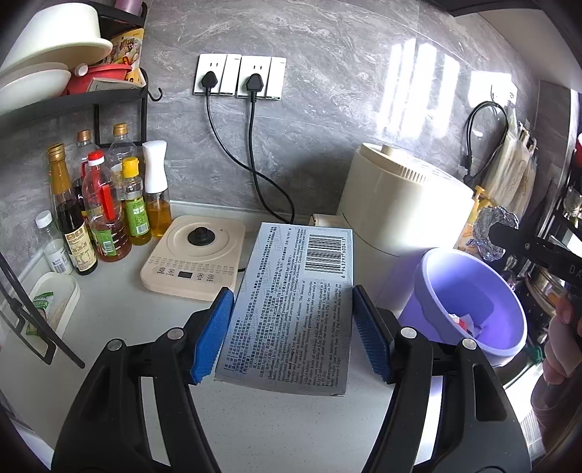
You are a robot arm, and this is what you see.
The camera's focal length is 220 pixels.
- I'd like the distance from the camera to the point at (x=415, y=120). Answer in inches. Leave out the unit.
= 15.9
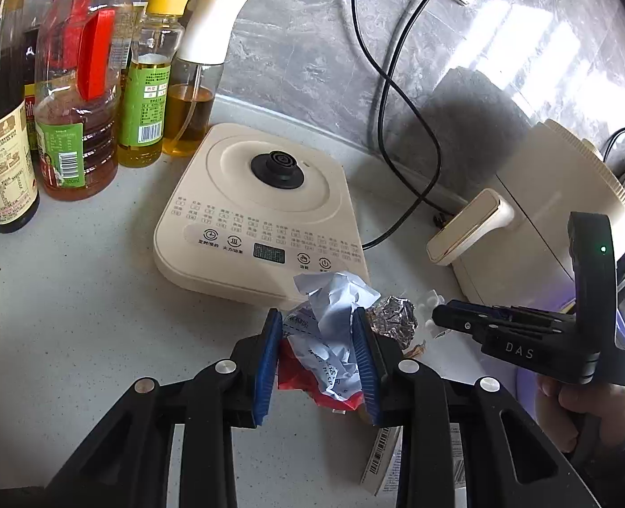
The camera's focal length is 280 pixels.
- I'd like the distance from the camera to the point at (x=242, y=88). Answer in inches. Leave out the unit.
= 11.2
